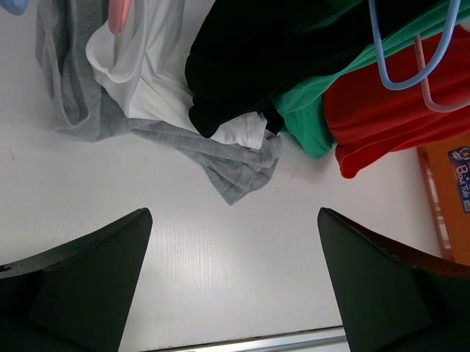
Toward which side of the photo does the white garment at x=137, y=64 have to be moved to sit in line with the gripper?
Right.

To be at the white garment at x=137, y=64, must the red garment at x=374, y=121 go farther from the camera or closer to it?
Closer.

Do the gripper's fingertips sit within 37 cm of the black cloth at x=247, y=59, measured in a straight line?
Yes.

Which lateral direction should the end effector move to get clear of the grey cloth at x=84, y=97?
Right.

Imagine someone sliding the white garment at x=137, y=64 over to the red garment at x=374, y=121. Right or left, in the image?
Right.

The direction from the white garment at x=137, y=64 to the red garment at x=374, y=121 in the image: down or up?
Down.

